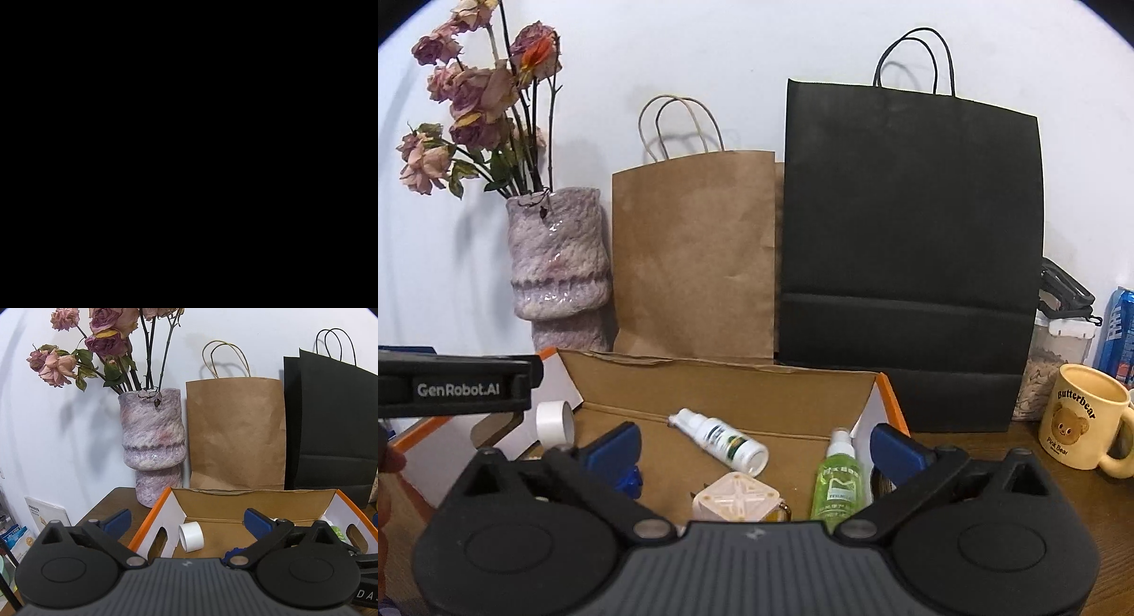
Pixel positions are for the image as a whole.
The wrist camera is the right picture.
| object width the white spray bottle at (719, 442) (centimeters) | 2.9 |
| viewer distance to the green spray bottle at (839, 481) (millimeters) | 213 |
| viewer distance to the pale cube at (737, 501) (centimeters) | 19.5 |
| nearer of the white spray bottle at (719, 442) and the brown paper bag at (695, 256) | white spray bottle |
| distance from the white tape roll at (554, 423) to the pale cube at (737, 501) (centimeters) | 17.5 |
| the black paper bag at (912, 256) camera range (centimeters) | 27.9 |
